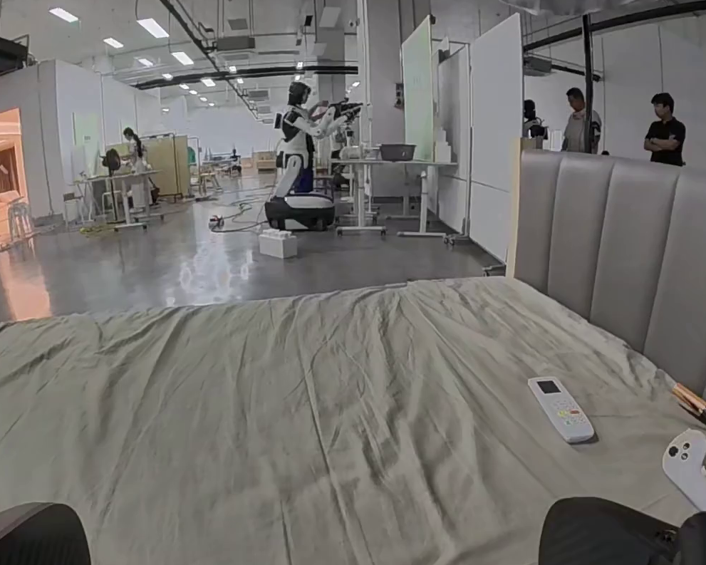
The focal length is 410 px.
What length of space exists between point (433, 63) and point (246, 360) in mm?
3704

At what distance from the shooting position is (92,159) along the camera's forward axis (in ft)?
19.635

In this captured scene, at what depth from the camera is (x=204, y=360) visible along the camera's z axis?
66.4 cm

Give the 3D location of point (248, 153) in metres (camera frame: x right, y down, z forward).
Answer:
(-1.759, -2.237, 6.587)

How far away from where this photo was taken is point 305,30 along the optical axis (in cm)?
644.0

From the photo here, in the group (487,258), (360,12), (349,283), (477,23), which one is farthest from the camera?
(477,23)

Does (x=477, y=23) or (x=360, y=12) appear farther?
(x=477, y=23)

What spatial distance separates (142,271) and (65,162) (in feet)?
13.764

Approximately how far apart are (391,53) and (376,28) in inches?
16.93

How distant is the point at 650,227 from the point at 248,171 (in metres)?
6.610

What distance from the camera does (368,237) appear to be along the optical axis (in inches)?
149.65

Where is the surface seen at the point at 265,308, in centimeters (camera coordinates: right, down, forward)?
(-19.7, 5.7, 89.4)

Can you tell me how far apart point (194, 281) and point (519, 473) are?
8.894ft

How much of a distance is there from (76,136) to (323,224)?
502.3 centimetres

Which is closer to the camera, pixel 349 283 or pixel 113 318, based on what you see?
pixel 113 318

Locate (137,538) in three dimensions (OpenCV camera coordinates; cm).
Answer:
(-21.0, 25.3, 30.8)

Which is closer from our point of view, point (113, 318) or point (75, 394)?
point (75, 394)

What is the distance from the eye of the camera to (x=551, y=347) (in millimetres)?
690

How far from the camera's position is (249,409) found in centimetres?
53.5

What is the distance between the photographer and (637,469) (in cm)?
38.7

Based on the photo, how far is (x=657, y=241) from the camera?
58.3 cm

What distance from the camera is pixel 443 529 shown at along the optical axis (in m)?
0.344

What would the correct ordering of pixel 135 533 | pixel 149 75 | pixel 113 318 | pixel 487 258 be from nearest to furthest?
pixel 135 533 → pixel 113 318 → pixel 487 258 → pixel 149 75
